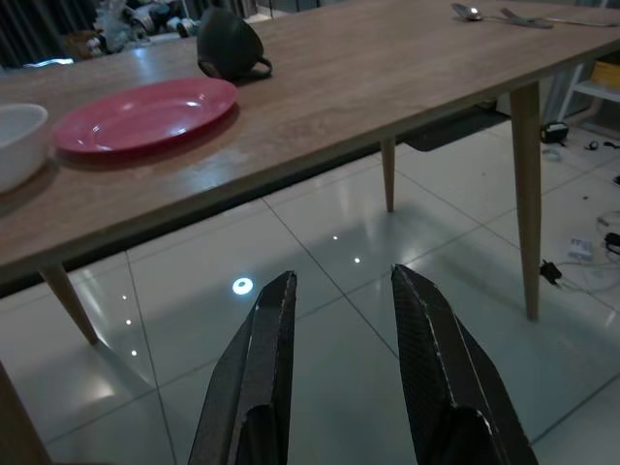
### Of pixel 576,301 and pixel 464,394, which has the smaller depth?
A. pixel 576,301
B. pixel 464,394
B

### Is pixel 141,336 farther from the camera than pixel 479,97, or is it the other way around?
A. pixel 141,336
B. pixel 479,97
A

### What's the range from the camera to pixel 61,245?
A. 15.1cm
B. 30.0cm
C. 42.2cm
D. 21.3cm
B

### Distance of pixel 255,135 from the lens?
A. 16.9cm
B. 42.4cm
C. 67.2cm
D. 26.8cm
B

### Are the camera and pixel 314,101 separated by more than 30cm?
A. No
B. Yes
B

